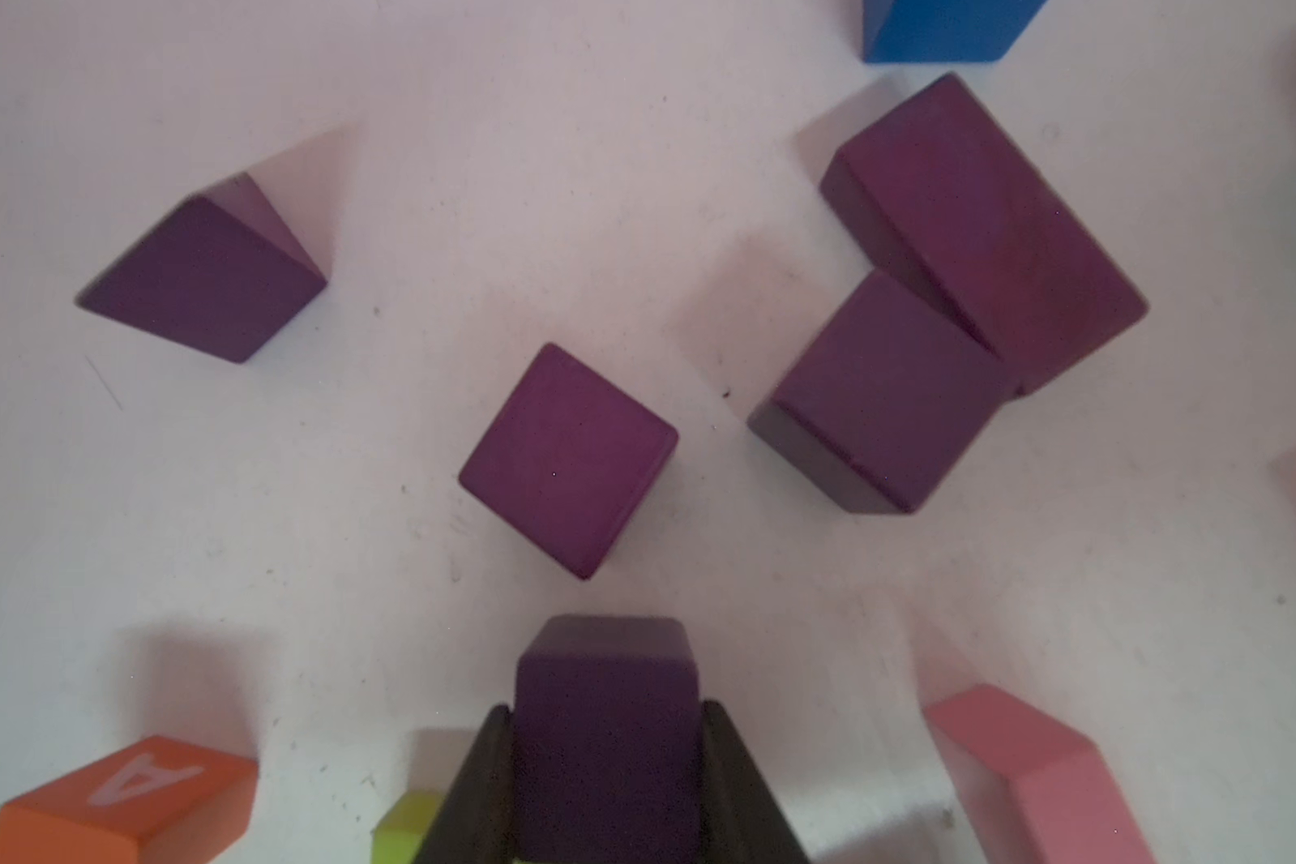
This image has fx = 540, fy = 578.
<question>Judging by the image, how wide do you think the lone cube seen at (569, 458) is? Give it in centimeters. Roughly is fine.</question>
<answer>3 cm.</answer>
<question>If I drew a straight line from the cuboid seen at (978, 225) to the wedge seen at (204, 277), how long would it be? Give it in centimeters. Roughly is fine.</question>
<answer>16 cm.</answer>
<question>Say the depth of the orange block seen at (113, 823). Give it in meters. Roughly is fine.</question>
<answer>0.10 m.</answer>
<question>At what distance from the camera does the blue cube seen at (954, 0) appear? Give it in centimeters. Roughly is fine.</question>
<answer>11 cm.</answer>
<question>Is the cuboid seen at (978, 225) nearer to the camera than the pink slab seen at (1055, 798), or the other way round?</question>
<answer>The pink slab.</answer>
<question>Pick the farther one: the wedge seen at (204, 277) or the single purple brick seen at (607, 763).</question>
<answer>The wedge.</answer>
